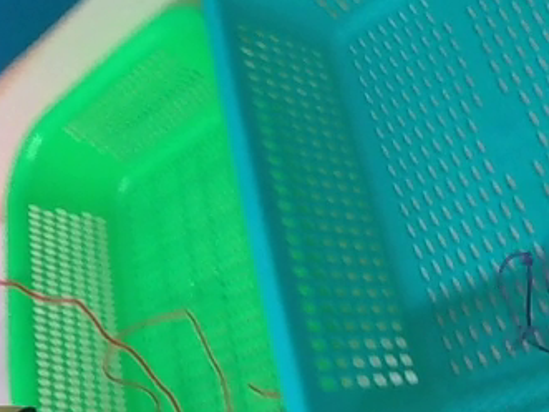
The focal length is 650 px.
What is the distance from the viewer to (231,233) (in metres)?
0.52

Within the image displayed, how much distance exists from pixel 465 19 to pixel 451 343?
21.1 centimetres

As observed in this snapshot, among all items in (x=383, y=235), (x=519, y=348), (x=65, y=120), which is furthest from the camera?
(x=65, y=120)

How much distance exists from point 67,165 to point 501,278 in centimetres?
39.2

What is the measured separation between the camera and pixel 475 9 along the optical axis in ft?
1.39

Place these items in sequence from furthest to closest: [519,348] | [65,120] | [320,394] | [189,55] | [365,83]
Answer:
[65,120] > [189,55] > [365,83] > [519,348] > [320,394]

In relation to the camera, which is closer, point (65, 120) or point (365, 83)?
point (365, 83)

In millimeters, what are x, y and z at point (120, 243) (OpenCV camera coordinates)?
(-139, 34, 603)

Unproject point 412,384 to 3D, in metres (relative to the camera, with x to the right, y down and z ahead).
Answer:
(0.081, 0.104, 0.377)

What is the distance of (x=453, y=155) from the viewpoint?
41.1 centimetres

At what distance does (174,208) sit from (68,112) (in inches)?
4.69

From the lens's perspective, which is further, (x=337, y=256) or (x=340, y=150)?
(x=340, y=150)

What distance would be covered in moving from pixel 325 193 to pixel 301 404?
141mm

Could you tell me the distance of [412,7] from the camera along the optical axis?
1.494 ft

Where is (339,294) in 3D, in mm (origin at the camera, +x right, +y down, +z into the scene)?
(38, 52, 379)

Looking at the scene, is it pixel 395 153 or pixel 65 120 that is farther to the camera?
pixel 65 120

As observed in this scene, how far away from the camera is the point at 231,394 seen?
0.49m

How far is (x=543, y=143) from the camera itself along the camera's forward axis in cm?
37.4

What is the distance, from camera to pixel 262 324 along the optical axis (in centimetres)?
48.2

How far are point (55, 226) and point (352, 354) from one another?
1.074 ft

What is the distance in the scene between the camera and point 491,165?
0.39m

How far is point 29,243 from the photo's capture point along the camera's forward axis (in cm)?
56.0

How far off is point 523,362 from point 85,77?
1.295 feet
